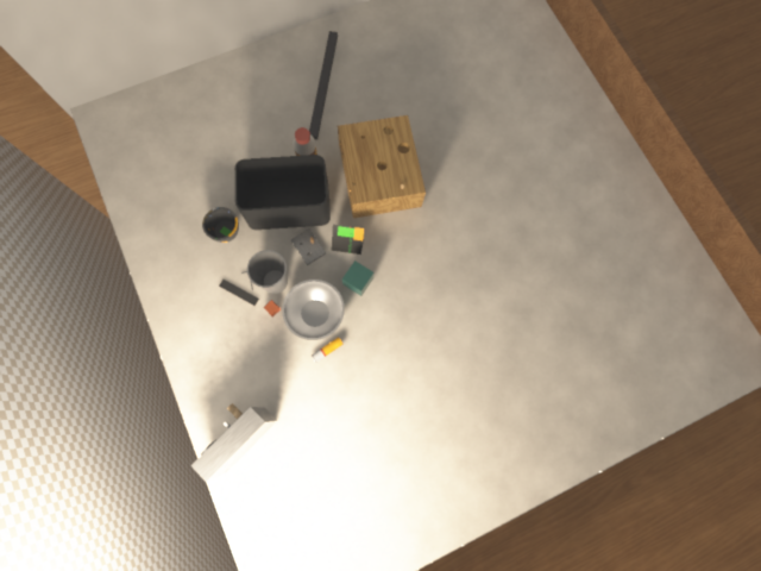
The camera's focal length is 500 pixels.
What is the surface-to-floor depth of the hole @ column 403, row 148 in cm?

1.3

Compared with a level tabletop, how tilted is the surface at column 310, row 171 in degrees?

90

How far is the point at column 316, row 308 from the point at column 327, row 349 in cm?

8.8

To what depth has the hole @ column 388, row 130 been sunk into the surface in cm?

1.0

